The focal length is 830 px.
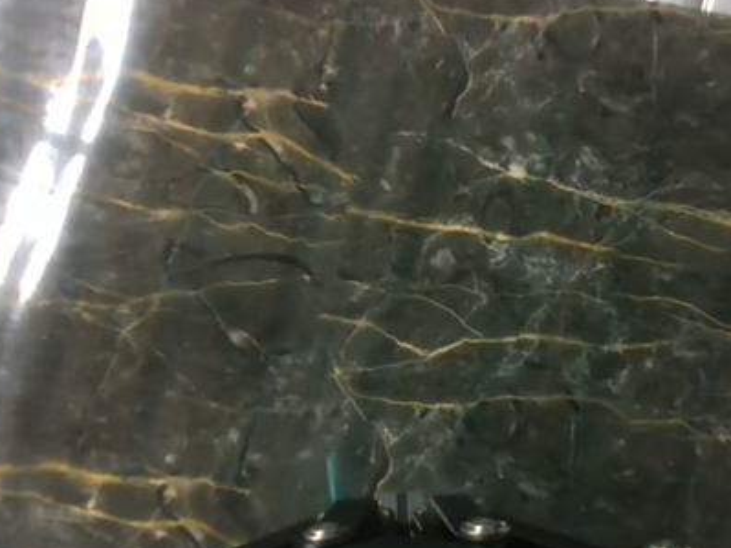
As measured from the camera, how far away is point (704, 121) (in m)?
0.281

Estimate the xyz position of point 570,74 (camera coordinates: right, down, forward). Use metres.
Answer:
(0.071, -0.069, 0.285)

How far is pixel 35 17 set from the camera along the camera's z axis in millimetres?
294

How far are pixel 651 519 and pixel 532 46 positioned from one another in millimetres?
170

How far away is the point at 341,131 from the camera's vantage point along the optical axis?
0.949 feet

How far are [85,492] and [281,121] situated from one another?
0.478 feet

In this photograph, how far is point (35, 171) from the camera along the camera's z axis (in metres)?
0.295

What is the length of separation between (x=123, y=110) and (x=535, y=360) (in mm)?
167

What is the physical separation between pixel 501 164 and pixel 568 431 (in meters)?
0.097

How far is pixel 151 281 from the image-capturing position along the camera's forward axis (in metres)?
0.293

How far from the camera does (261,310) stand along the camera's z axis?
29.1 cm

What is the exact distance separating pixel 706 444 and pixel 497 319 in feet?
0.278

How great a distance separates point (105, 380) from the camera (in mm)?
294

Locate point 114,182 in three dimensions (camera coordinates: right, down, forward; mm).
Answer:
(-86, -32, 293)

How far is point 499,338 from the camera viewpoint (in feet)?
0.942

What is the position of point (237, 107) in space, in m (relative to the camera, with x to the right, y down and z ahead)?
(-0.044, -0.058, 0.291)

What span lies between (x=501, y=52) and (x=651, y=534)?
0.176 m

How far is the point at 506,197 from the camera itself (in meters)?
0.287
